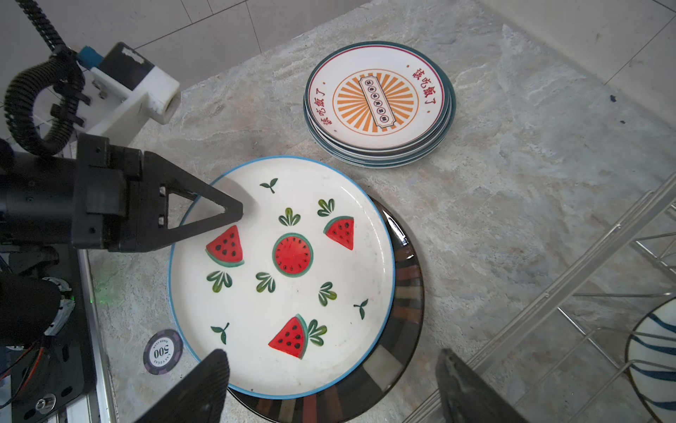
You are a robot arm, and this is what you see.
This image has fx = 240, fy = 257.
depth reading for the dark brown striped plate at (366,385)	20.7 centimeters
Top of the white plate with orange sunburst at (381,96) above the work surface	4.1 centimeters
